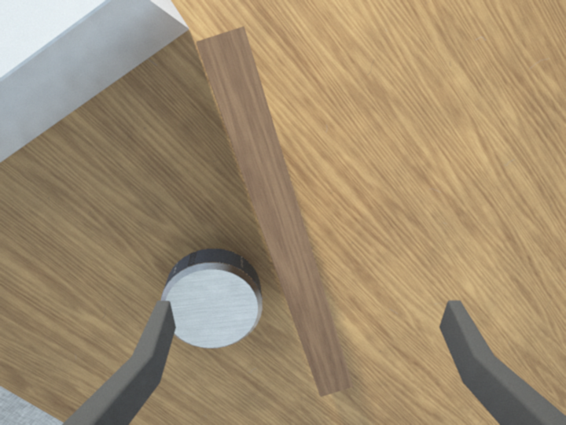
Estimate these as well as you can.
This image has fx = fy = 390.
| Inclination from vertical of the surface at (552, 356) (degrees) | 90 |
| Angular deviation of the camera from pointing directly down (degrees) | 22 |
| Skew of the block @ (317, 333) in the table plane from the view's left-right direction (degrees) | 73 |
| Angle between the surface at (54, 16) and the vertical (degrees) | 90 |
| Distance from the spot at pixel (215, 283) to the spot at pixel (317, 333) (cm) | 11.5 |
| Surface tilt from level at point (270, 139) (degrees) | 0 |
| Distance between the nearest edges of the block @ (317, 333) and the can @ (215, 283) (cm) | 2.6 |
